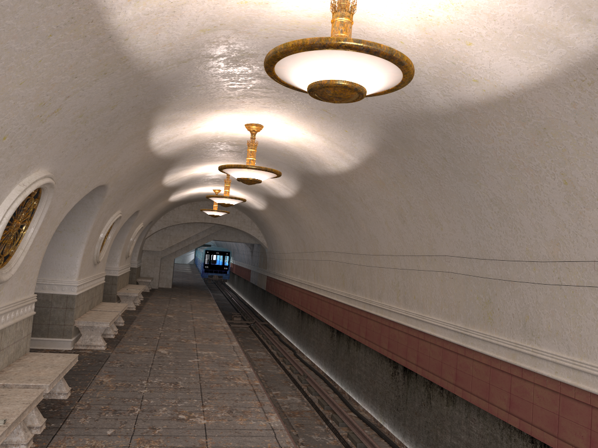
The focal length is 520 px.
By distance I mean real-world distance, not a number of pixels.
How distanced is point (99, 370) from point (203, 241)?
16.7 m

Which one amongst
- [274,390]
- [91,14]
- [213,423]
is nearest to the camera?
[91,14]

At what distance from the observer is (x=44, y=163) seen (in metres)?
5.00

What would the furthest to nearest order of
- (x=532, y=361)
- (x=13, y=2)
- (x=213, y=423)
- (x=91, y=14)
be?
(x=213, y=423) → (x=532, y=361) → (x=91, y=14) → (x=13, y=2)

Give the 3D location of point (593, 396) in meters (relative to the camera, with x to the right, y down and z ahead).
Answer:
(2.70, 1.58, 4.74)

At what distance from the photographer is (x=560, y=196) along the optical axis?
475cm

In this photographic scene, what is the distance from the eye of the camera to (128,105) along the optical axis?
17.9 feet

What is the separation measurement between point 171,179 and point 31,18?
32.9ft

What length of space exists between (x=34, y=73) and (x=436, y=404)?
6.81 metres

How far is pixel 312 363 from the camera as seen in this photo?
47.7 ft

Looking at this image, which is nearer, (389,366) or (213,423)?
(213,423)

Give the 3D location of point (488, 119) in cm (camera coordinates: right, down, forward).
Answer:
(179, -99, 488)

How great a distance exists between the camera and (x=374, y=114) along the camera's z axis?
6249mm

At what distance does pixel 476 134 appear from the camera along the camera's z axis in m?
5.21

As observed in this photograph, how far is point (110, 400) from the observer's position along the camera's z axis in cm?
650

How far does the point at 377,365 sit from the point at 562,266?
5.65 meters

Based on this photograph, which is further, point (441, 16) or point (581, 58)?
point (441, 16)

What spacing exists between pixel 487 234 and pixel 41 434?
5.30m

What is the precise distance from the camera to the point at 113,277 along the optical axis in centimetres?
1510

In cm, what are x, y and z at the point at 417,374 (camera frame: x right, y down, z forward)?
(193, 245, 840)

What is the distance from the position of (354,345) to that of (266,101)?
6571mm

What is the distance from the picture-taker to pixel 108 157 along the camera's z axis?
270 inches

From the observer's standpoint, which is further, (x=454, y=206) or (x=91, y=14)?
(x=454, y=206)
